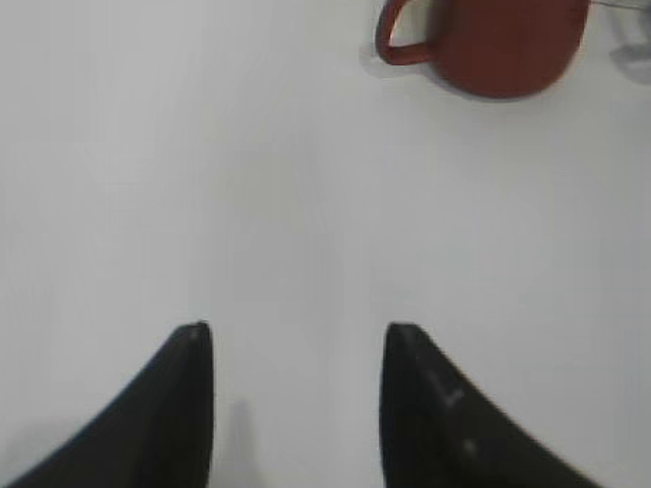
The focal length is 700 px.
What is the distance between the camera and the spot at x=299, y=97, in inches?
16.5

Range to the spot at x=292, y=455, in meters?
0.289

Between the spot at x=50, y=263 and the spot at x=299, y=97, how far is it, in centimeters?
17.4

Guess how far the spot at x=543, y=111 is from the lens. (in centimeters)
41.3

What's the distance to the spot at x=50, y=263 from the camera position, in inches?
13.5

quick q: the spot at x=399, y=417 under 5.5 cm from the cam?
No

